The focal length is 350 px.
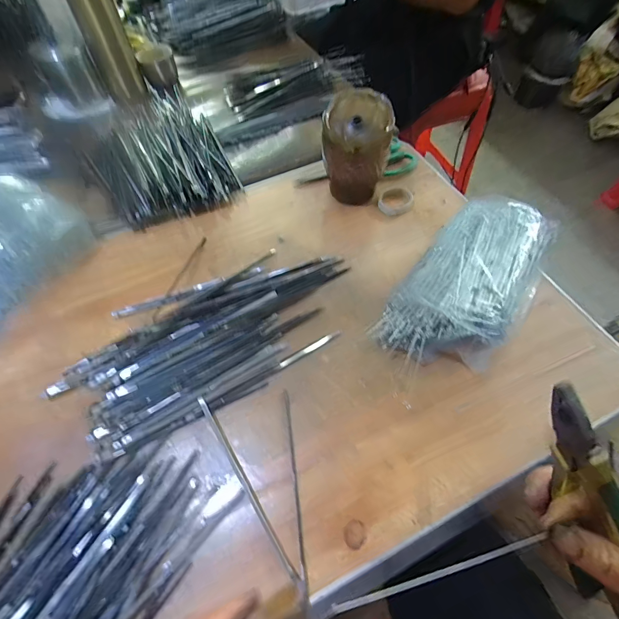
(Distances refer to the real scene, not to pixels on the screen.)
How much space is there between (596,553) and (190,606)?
28.6 centimetres

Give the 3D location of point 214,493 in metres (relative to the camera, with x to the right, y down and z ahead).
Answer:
(-0.085, 0.164, 0.311)

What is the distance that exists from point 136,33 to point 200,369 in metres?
0.81

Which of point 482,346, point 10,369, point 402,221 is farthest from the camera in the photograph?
point 402,221

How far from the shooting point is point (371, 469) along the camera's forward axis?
0.32 meters

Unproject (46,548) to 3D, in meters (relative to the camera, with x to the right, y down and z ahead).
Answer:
(-0.215, 0.196, 0.285)

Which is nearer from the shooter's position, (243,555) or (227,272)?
(243,555)

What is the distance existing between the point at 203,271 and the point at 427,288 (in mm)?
266

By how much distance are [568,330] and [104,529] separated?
0.47 metres

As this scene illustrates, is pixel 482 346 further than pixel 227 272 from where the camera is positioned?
No

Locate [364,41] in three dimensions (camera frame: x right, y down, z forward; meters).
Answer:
(0.160, -0.778, 1.012)

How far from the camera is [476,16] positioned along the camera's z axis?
2.469ft

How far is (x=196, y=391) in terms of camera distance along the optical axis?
0.35m

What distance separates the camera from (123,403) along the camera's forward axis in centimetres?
34.4

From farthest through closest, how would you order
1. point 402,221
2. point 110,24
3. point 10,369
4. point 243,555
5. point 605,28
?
point 605,28
point 110,24
point 402,221
point 10,369
point 243,555

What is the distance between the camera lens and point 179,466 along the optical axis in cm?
32.3

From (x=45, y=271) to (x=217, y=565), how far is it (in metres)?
0.38

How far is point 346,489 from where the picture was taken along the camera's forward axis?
1.026 ft

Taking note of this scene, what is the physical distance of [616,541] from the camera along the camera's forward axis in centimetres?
21.5

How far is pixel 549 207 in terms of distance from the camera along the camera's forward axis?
1256mm

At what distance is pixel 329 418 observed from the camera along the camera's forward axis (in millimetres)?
340

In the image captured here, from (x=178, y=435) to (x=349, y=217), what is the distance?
340 millimetres

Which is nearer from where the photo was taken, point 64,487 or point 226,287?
point 64,487
